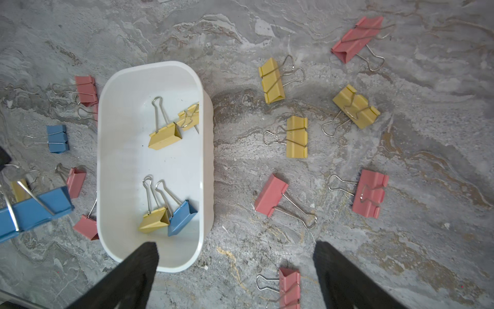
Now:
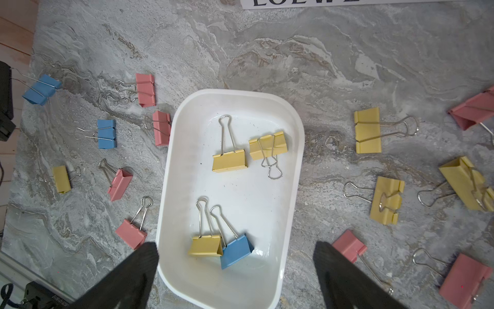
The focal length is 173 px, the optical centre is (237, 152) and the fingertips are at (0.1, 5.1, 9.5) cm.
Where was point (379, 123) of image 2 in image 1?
[276, 71]
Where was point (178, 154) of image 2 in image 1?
[111, 137]
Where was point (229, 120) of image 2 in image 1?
[160, 101]
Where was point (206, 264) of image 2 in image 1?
[156, 236]
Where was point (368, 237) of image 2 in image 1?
[290, 175]
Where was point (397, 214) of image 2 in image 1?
[306, 148]
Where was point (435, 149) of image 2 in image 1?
[328, 85]
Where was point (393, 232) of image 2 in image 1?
[308, 166]
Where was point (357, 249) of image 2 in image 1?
[280, 188]
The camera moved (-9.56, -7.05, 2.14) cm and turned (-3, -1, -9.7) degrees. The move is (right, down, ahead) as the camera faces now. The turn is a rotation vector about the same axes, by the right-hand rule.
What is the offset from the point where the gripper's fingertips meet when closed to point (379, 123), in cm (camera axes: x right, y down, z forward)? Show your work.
In image 1: (276, 71)
Lens distortion: small
With the camera's turn undone = (276, 71) rotated by (3, 1, 9.7) degrees = (295, 68)
Disparity in x = 295 - 379 = -84 px
Pixels from centre = 295 - 237 = 58 px
Depth = (focal length × move right - pixels from centre × move ahead) / disparity = (173 × (-9.56) - 58 × 2.14) / (-84) = (-1653.88 - 124.12) / (-84) = -1778 / (-84) = 21.2 cm
Right of the camera ≈ 17.6 cm
Down from the camera ≈ -3.3 cm
From the fingertips = (right, down, depth) - fingertips = (17.6, -3.3, 21.2) - (0.1, 5.1, 9.5) = (17.5, -8.4, 11.7) cm
Between the fingers? no
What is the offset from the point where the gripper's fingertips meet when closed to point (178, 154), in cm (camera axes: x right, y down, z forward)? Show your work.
In image 1: (111, 137)
Lens distortion: small
With the camera's turn undone = (111, 137) rotated by (3, 1, 9.7) degrees = (119, 107)
Disparity in x = 119 - 178 = -59 px
Pixels from centre = 119 - 237 = -118 px
Depth = (focal length × move right - pixels from centre × move ahead) / disparity = (173 × (-9.56) - (-118) × 2.14) / (-59) = (-1653.88 - (-252.52)) / (-59) = -1401.36 / (-59) = 23.8 cm
Right of the camera = (x - centre x) × depth / focal length = (178 - 237) × 23.8 / 173 = -8.1 cm
Down from the camera = (y - centre y) × depth / focal length = (154 - 152) × 23.8 / 173 = 0.3 cm
From the fingertips = (right, down, depth) - fingertips = (-8.1, 0.3, 23.8) - (0.1, 5.1, 9.5) = (-8.2, -4.8, 14.3) cm
Between the fingers? no
